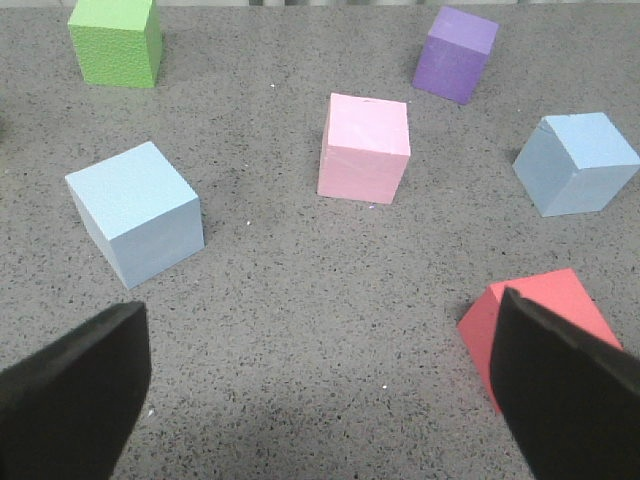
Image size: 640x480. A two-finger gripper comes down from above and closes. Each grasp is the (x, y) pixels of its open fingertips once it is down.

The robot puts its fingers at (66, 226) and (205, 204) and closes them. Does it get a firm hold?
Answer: Yes

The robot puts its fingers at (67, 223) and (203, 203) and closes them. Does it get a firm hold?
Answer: Yes

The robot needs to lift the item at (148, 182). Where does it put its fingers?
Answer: [[77, 252], [193, 183]]

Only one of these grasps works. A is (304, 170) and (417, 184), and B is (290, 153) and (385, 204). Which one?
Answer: A

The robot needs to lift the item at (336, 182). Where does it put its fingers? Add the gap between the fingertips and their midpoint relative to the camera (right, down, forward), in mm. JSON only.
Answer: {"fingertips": [[309, 136], [413, 162]], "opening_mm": 88, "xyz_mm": [33, -56, 402]}

